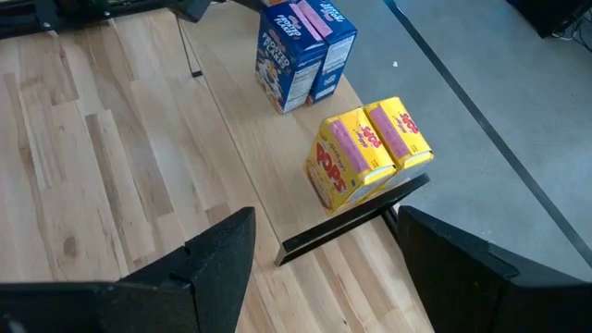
**What is the fingertip distance to the blue cereal box at (x=290, y=45) (centimetres)? Answer in JSON.**
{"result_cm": 25.1}

**Quick one: lateral offset from the jaws to the yellow cereal box at (x=348, y=166) (centimetres)? Answer in JSON. Count right as positive.**
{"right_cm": 3.2}

**How far forward must the end effector still travel before its fingertips draw level with the yellow cereal box at (x=348, y=166) (centimetres)? Answer in JSON.**
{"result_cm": 16.7}

